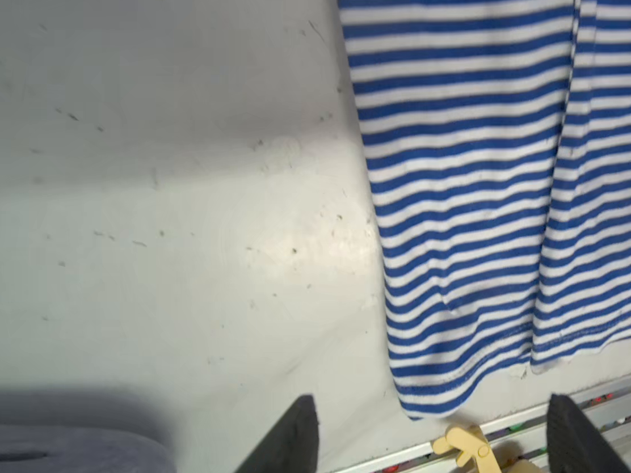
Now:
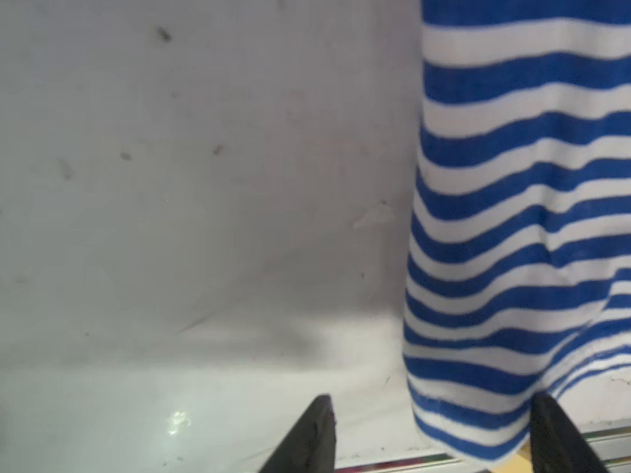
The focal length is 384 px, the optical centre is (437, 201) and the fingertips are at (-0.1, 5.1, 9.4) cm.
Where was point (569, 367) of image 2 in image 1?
[474, 363]
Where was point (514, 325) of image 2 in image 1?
[437, 340]
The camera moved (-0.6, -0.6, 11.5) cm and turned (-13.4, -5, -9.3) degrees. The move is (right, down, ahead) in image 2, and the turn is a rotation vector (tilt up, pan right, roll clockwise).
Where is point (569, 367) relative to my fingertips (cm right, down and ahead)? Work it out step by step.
Same point in image 1: (474, 363)
Lens distortion: small, but non-square pixels can throw off triangulation
Depth ≈ 10.2 cm
Right of the camera ≈ 3.5 cm
Down from the camera ≈ 4.1 cm
From the fingertips = (right, down, depth) - fingertips = (3.5, 4.1, 10.2) - (-0.1, 5.1, 9.4) = (3.6, -1.0, 0.8) cm
Between the fingers? maybe
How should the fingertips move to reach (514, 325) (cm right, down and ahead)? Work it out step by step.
Same point in image 1: (437, 340)
Lens distortion: small, but non-square pixels can throw off triangulation
Depth ≈ 8.6 cm
Right of the camera ≈ 1.7 cm
Down from the camera ≈ 2.6 cm
From the fingertips = (right, down, depth) - fingertips = (1.7, 2.6, 8.6) - (-0.1, 5.1, 9.4) = (1.8, -2.5, -0.8) cm
Between the fingers? no
